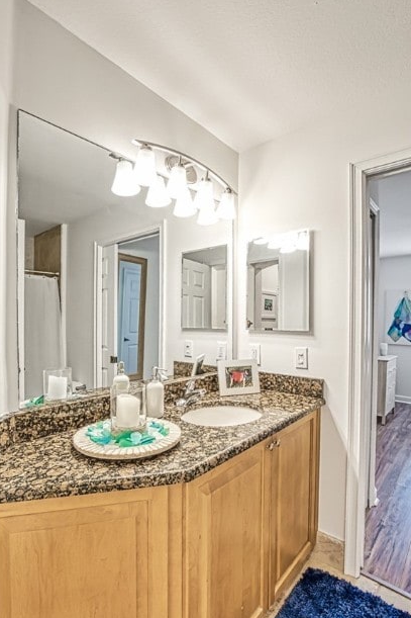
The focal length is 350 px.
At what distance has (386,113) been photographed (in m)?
1.69

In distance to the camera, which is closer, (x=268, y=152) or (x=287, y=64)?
(x=287, y=64)

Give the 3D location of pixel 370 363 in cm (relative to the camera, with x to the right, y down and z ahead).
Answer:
(96, 32, 201)

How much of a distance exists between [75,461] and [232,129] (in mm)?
1829

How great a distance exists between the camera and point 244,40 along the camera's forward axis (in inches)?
55.9

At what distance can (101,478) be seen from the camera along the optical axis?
2.83 feet

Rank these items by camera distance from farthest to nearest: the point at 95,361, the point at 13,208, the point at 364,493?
the point at 364,493, the point at 95,361, the point at 13,208

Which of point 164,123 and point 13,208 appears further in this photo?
point 164,123

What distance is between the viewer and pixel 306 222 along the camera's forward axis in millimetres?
1909

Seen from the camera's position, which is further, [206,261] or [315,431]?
[206,261]

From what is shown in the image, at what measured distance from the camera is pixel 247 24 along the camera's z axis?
1348 mm

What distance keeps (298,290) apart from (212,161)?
2.87 ft

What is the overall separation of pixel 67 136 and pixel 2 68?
27 cm

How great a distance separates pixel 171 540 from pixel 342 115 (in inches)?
78.2

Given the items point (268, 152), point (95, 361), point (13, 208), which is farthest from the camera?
point (268, 152)

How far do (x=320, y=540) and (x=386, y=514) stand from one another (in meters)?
0.74

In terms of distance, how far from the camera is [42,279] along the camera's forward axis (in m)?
1.27

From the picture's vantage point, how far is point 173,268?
1.85m

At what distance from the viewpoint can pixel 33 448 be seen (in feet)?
3.49

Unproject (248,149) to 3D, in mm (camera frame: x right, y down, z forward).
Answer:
(259, -948, 2172)

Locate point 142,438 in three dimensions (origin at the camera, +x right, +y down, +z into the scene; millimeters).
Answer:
(-200, 414, 1070)

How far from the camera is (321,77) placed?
162 cm

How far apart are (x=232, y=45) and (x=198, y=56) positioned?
147 millimetres
